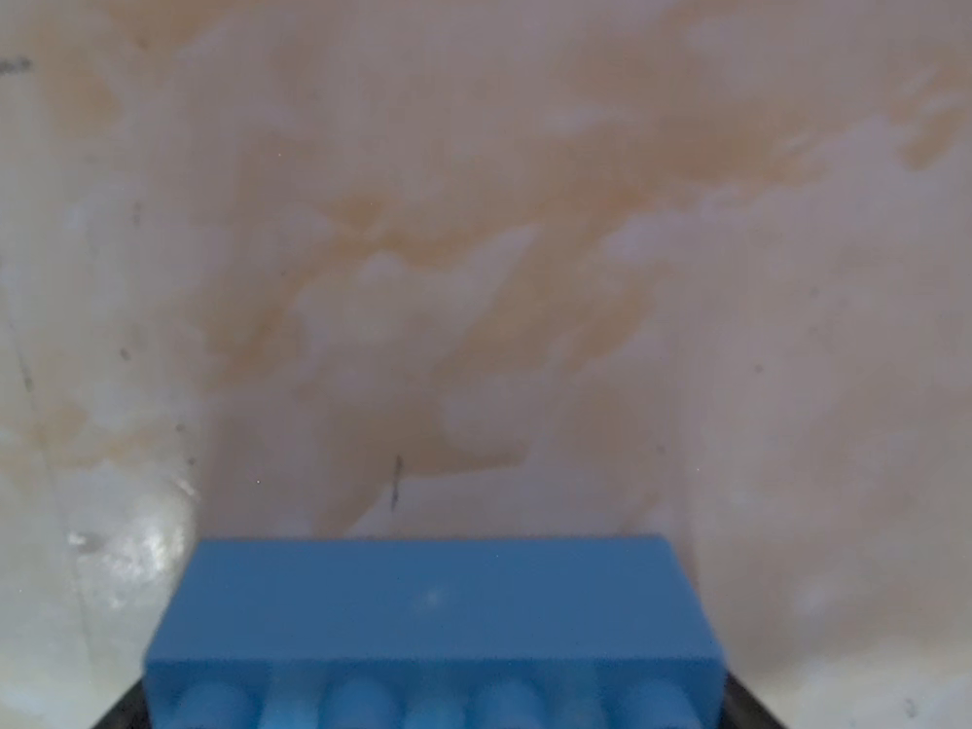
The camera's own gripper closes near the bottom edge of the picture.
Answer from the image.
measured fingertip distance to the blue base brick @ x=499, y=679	0.03 meters.
